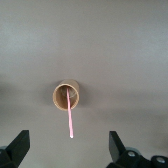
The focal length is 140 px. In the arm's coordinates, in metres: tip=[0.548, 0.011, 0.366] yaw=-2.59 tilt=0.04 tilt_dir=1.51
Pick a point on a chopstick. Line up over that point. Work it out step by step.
Chopstick: at (69, 113)
Spot straight below the gripper: (77, 92)
Error right in the image ~ -0.022 m
Error up in the image ~ -0.057 m
Image right, in the arm's axes = (cos(yaw), sin(yaw)) = (cos(-2.59), sin(-2.59)) = (-0.852, -0.524)
Image up, in the arm's axes = (-sin(yaw), cos(yaw)) = (0.524, -0.852)
Move = error right * image right + error up * image up = -0.022 * (-0.852, -0.524) + (-0.057) * (0.524, -0.852) = (-0.011, 0.060) m
New position = tip + move = (0.548, 0.011) + (-0.011, 0.060) = (0.537, 0.071) m
Distance to move = sqrt((-0.011)**2 + 0.060**2) = 0.061 m
Already lined up (within 0.02 m)? 0.061 >= 0.02, so no
